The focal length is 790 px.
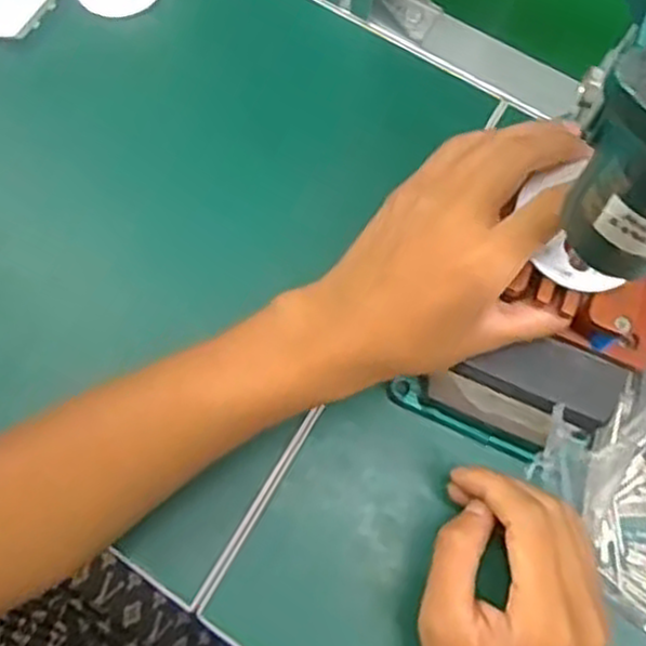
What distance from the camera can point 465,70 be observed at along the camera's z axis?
0.529m

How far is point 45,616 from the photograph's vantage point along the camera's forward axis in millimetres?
583

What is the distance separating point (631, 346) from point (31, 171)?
1.236 feet

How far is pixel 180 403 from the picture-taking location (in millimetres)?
396

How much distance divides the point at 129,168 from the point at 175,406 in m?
0.204

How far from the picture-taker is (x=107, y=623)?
0.584 m

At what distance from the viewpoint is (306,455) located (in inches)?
18.02

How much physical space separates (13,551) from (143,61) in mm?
310

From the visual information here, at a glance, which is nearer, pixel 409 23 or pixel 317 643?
pixel 317 643

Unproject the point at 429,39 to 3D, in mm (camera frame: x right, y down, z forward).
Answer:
(74, -197, 518)

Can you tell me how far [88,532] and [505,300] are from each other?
0.744ft

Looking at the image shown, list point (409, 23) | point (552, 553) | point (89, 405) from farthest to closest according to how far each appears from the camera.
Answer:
point (409, 23) → point (89, 405) → point (552, 553)

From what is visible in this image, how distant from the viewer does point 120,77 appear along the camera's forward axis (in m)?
0.523

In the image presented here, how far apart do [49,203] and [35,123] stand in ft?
0.187

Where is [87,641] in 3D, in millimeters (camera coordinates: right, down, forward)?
(-153, 196, 581)

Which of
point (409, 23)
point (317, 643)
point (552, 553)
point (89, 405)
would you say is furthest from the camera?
point (409, 23)

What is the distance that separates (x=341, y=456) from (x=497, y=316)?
0.130m

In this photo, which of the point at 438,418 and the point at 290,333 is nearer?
the point at 290,333

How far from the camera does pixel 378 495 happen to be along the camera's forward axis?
45.2 centimetres

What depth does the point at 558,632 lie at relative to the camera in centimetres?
35.2

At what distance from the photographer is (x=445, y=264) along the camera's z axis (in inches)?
13.86

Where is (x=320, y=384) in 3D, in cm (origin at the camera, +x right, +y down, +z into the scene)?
(-0.1, 2.4, 38.7)
